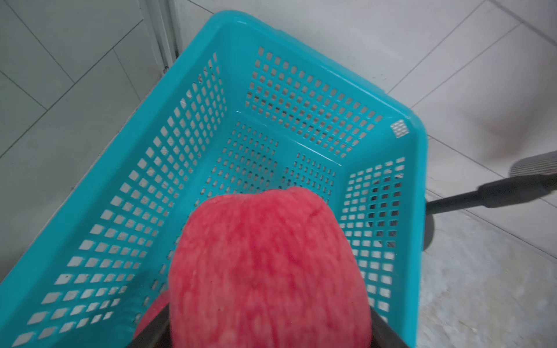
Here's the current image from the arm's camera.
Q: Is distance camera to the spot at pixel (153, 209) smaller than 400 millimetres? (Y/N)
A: Y
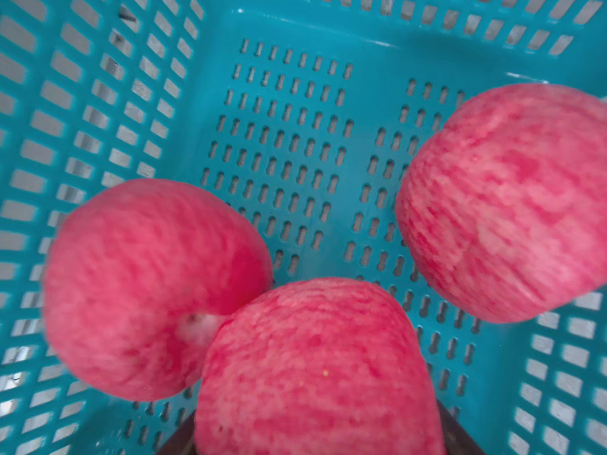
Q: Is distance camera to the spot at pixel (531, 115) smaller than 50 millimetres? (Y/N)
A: N
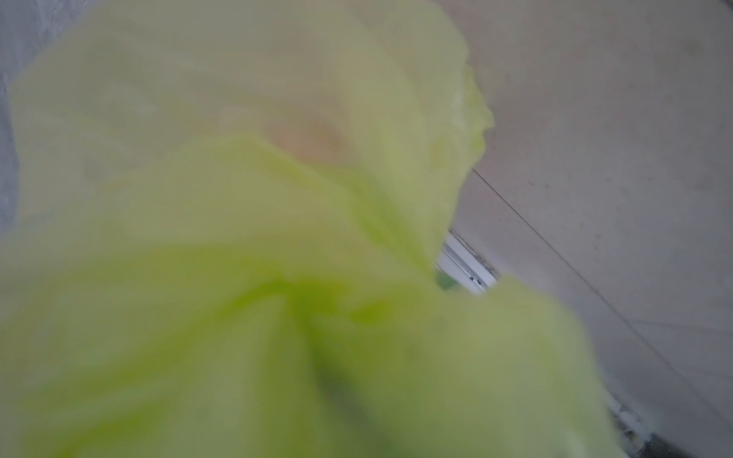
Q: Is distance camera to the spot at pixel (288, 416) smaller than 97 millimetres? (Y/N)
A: N
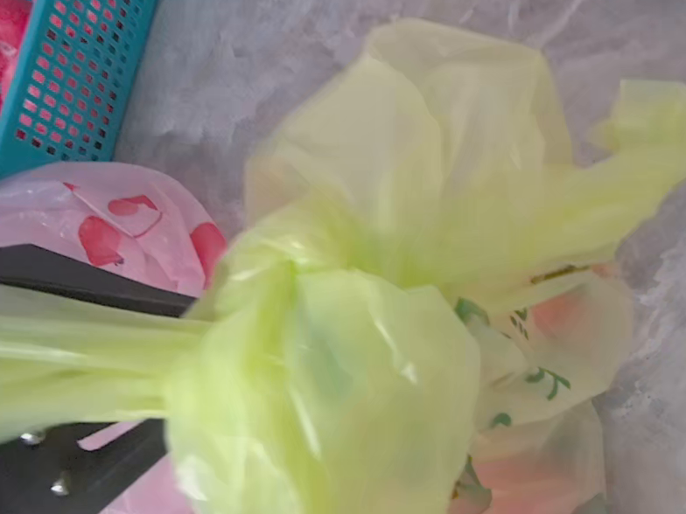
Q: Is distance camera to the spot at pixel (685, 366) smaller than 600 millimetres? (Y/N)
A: Y
